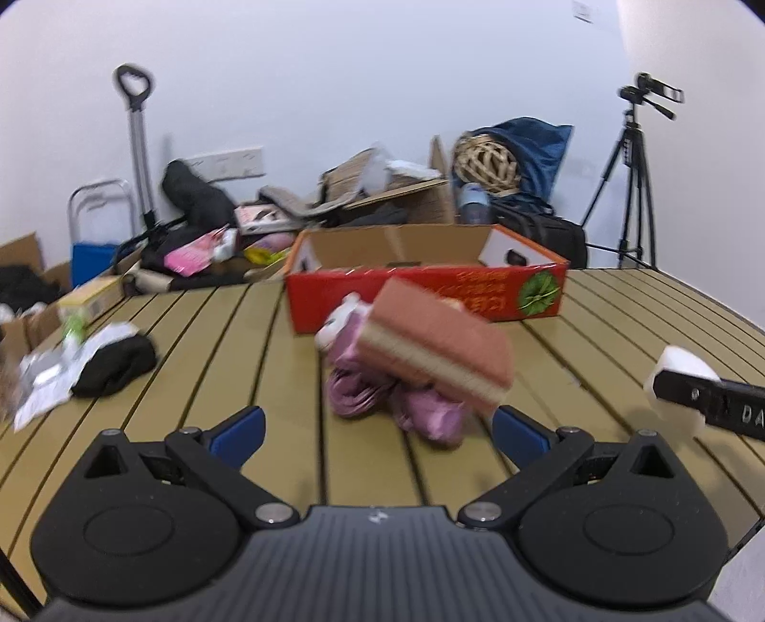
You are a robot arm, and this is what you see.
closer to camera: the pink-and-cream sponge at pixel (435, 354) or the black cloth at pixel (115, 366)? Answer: The pink-and-cream sponge.
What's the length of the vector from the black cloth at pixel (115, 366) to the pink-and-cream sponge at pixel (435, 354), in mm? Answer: 317 mm.
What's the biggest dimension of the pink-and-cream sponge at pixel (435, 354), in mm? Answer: 95 mm.
